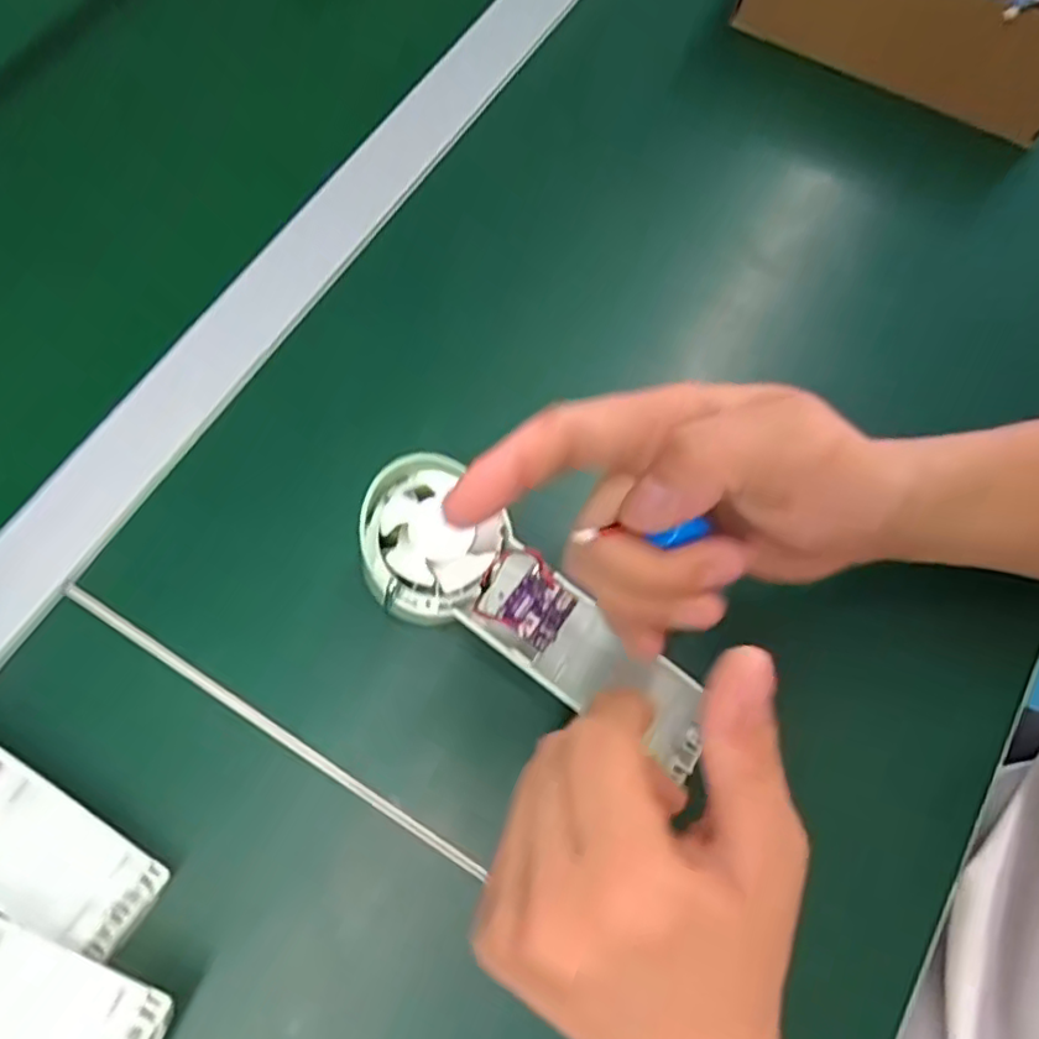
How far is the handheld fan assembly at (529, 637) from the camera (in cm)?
30.2
